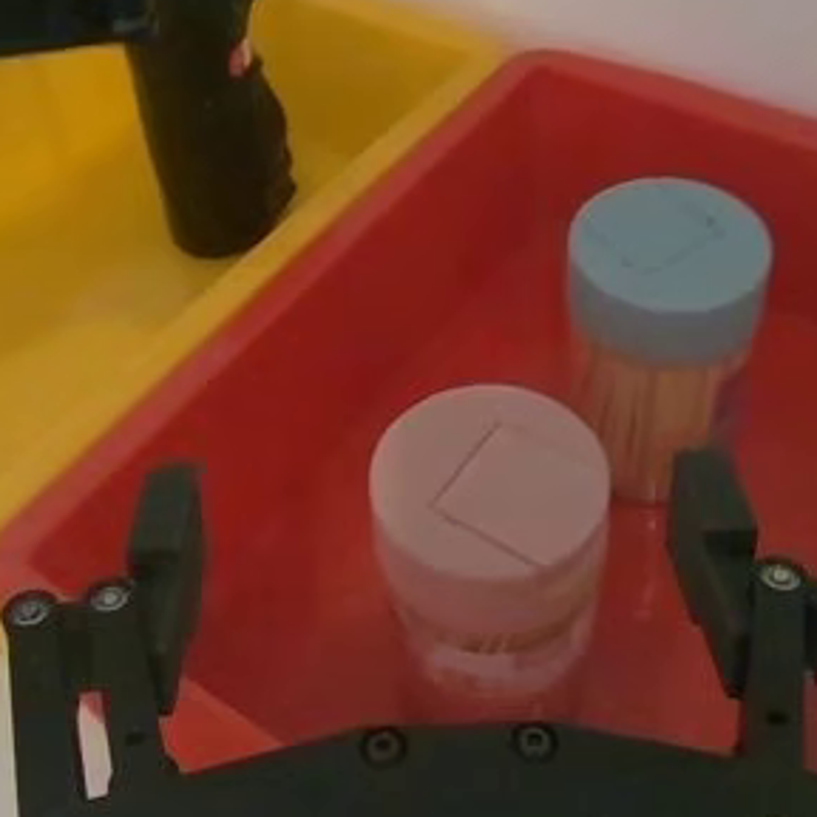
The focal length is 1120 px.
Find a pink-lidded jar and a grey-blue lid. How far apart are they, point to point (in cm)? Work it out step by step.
Pink-lidded jar: pixel (492, 489), depth: about 22.8 cm
Grey-blue lid: pixel (668, 265), depth: about 27.3 cm
Offset across the image: about 6.5 cm
Depth offset = 27.3 - 22.8 = 4.5 cm
Straight-line distance = sqrt(offset across the image^2 + depth offset^2) = sqrt(6.5^2 + 4.5^2) = 7.9 cm
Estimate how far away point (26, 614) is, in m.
0.144
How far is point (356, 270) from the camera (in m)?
0.314
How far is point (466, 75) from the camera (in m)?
0.365
